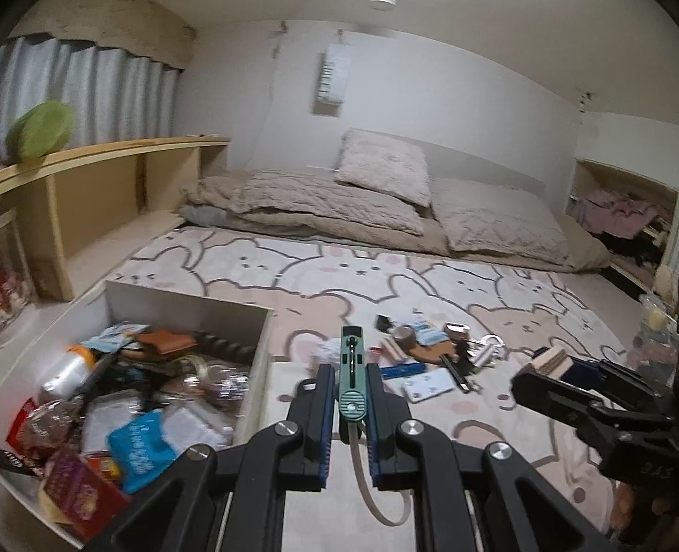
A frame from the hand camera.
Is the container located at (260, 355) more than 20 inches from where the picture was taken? nope
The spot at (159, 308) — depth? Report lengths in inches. 12.9 inches
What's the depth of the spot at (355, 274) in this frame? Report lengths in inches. 29.3 inches
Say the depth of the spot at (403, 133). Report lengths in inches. 48.4 inches
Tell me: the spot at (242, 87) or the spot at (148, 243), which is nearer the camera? the spot at (148, 243)
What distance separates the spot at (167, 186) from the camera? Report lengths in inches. 37.0 inches
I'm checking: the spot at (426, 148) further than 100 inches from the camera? nope
